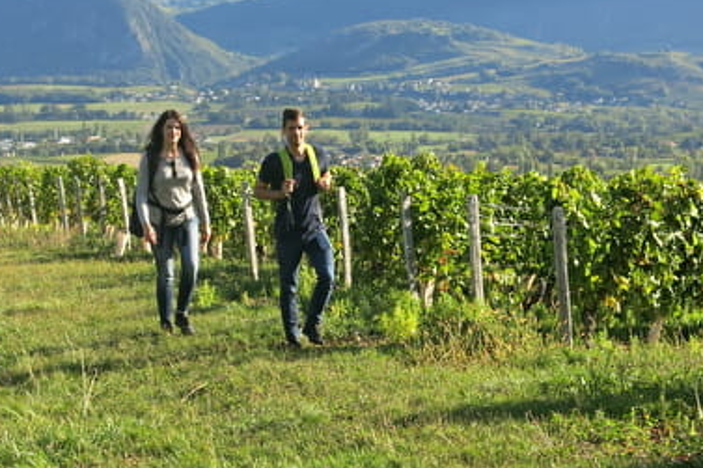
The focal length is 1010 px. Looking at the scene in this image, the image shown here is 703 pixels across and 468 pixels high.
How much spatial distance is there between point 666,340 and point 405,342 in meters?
2.90

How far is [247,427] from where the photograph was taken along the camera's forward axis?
761cm

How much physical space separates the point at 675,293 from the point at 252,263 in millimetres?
7462

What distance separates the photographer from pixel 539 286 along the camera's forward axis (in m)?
13.6

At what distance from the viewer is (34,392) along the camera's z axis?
29.2ft

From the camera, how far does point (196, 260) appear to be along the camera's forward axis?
36.6ft

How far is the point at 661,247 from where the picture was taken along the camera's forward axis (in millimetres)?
11536

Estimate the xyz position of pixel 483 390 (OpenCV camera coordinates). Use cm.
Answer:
(110, 131, 847)

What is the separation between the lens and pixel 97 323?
12435 millimetres

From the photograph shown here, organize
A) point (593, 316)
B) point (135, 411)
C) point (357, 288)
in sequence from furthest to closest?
point (357, 288) > point (593, 316) > point (135, 411)

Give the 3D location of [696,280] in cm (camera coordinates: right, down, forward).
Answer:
(398, 54, 1179)

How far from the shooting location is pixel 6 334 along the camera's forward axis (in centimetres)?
1189

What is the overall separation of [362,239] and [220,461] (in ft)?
33.6

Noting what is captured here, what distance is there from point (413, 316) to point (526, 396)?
3006 mm

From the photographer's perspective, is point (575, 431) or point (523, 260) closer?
point (575, 431)

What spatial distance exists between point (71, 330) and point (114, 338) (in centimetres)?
87

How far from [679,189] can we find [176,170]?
5.81 metres

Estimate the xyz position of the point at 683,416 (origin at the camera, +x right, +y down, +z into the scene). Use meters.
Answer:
(2.42, 1.33, 7.45)

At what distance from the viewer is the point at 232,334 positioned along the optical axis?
11218 millimetres

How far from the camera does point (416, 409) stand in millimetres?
8012

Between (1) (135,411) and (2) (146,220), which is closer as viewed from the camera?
(1) (135,411)

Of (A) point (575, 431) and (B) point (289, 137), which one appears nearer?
(A) point (575, 431)

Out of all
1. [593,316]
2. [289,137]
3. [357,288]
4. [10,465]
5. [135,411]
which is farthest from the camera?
[357,288]
